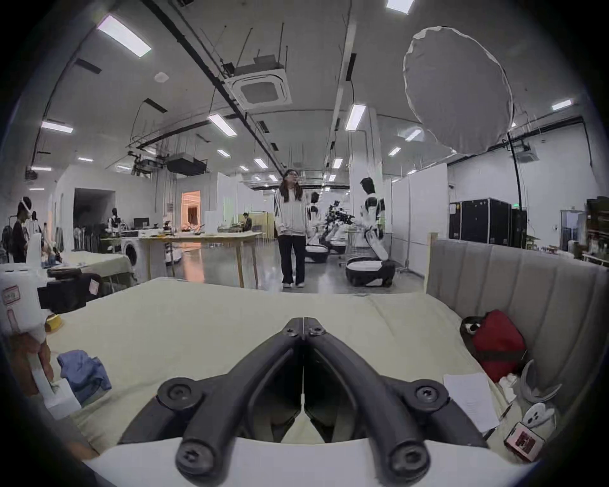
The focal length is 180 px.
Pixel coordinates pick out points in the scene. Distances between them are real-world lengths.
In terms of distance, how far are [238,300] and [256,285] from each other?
1653 millimetres

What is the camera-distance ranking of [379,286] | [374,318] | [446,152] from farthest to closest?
[446,152]
[379,286]
[374,318]

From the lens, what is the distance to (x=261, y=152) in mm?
7013

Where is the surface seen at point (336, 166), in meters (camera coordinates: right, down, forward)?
(1.302, -3.174, 6.897)

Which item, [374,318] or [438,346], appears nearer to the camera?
[438,346]

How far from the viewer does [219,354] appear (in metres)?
0.474

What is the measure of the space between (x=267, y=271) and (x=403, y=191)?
312.7cm

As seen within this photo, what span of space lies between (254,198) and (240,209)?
108.1 centimetres

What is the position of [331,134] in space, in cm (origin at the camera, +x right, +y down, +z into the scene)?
(100.0, -409.2, 593.3)

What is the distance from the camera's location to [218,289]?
3.516 feet

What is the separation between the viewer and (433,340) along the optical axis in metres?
0.490

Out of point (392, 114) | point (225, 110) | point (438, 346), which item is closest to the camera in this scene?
point (438, 346)

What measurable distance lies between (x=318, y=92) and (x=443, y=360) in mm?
6516

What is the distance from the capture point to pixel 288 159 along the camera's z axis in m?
8.890

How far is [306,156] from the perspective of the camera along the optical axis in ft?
28.424

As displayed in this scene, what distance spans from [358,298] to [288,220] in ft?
5.139

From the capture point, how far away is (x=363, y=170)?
553.3 centimetres

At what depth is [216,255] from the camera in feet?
16.497

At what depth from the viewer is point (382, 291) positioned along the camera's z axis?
2.206 m

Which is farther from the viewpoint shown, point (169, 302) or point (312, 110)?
point (312, 110)

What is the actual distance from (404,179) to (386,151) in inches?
202.15

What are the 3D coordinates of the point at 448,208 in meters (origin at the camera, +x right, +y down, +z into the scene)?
(1.977, -0.494, 1.945)
